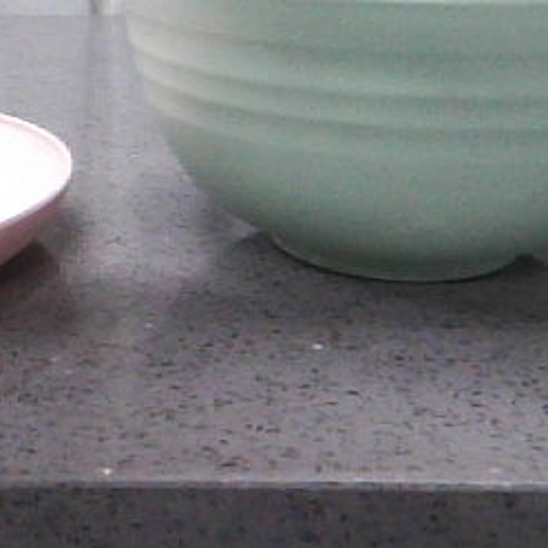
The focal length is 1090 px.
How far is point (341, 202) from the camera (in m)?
0.305
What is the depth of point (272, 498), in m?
0.250
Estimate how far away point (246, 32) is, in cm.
28.9
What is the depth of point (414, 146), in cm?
28.6
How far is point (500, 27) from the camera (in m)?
0.267
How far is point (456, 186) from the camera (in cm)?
29.2
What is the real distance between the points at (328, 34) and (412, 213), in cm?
5.7
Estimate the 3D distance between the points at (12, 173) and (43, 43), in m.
0.444
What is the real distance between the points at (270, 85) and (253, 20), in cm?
1.8
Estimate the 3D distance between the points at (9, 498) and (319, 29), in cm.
14.0
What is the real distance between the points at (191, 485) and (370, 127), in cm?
10.7
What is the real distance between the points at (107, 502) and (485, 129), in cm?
13.7
